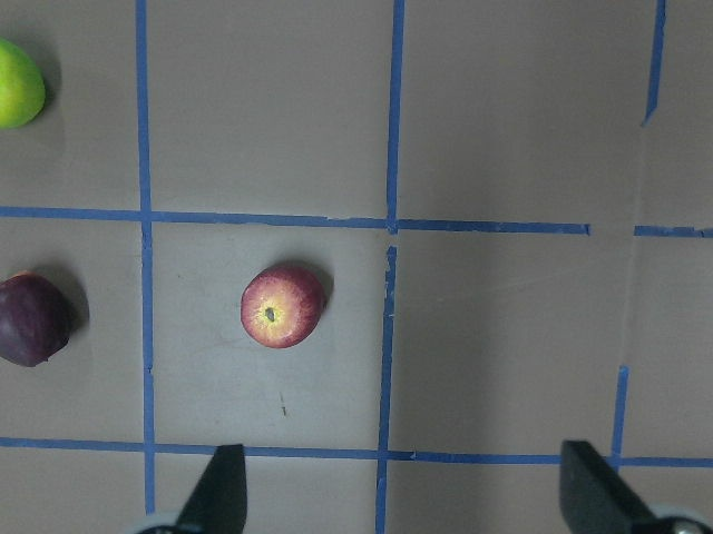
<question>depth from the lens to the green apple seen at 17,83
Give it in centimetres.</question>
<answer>It's roughly 43.1 centimetres from the lens.</answer>
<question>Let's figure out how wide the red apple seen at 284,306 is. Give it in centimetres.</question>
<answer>Approximately 8.3 centimetres.</answer>
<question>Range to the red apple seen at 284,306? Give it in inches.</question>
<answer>It's roughly 17.8 inches from the lens.</answer>
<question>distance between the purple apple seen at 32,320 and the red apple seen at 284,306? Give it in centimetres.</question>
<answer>It comes to 22.7 centimetres.</answer>
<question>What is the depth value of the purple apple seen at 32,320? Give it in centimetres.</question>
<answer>Close to 46.0 centimetres.</answer>
